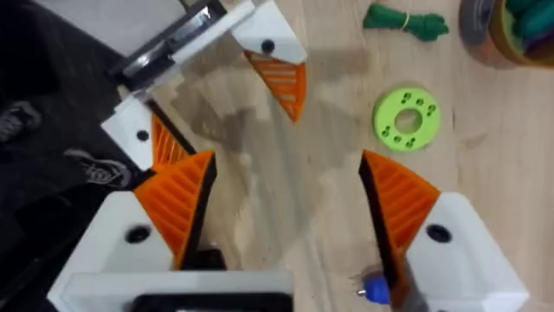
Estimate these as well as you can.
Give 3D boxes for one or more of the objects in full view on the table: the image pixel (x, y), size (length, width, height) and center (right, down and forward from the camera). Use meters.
- lime green plastic ring: [385, 112], [0.089, 0.083, 0.021], [0.174, -0.051, 0.432] m

